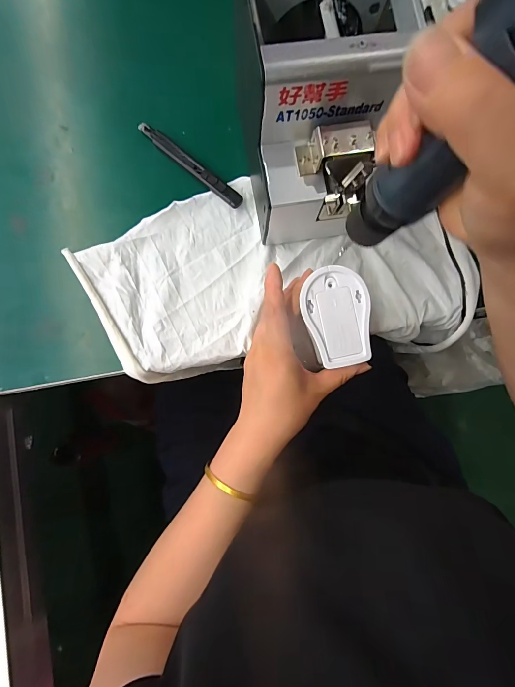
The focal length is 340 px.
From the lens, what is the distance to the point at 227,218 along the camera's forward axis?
366mm

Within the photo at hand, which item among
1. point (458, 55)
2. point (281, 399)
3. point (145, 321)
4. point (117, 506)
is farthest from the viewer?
point (117, 506)

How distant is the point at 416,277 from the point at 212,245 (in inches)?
8.58

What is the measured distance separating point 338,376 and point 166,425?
833 mm

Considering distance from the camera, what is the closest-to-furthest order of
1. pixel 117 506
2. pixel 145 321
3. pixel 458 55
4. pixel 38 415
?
1. pixel 458 55
2. pixel 145 321
3. pixel 38 415
4. pixel 117 506

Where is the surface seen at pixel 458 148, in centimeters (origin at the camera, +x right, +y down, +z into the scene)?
(7.3, -7.1, 12.5)

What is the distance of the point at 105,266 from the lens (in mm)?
350

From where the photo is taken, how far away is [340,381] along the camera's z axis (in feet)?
1.026

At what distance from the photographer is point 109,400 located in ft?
2.988

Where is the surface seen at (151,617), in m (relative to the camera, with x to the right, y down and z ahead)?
(-0.089, 0.230, 0.289)

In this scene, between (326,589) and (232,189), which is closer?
(326,589)

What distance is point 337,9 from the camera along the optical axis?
279mm

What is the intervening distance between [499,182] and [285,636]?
238 millimetres

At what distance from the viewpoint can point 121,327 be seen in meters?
0.340

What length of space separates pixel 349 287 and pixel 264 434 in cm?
15.0

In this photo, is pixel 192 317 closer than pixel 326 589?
No

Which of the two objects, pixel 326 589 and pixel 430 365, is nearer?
pixel 326 589

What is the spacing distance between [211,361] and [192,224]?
14.7 cm

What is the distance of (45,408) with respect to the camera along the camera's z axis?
2.554 feet

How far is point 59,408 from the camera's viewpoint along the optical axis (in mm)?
807

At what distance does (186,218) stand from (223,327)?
0.407 feet

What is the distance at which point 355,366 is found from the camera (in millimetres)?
314

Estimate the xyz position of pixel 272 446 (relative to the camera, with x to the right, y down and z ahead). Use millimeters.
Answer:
(13, 89, 294)
